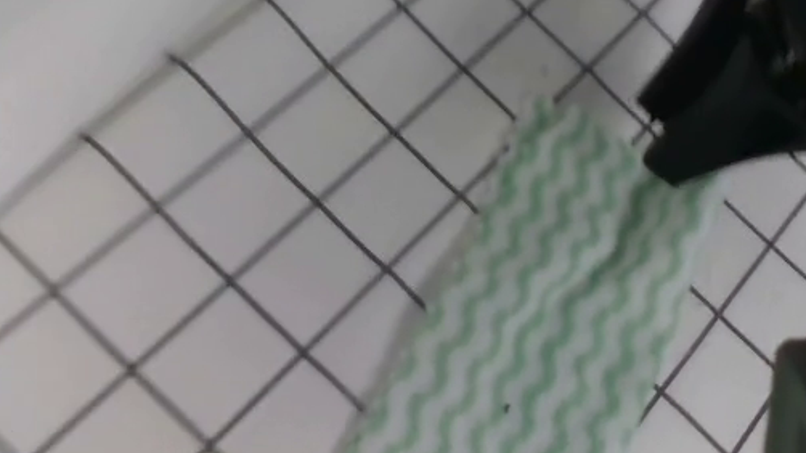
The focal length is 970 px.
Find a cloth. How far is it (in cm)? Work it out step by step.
Location: (500, 426)
Endpoints: (427, 312), (636, 424)
Span in the image = sqrt((636 - 427)^2 + (424 - 312)^2) = 237 px
True span ≈ 9.7 cm
Depth = focal length * true span / span in the image = 970 * 9.7 / 237 = 39.7 cm
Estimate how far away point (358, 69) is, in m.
0.420
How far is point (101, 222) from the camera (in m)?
0.365
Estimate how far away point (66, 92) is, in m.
0.356
